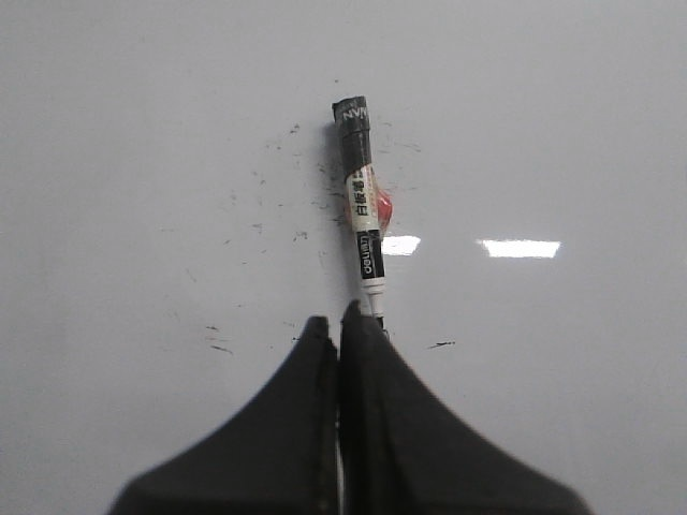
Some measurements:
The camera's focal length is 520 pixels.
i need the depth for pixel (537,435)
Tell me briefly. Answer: Roughly 0.319 m.
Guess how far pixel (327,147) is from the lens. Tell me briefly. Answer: Depth: 0.330 m.
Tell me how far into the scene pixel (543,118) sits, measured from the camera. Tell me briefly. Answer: It's 0.333 m away.
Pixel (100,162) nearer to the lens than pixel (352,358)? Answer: Nope
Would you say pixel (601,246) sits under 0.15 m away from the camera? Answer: Nope
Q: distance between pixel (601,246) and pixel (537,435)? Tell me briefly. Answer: The distance is about 0.122 m.
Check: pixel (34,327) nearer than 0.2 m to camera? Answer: Nope
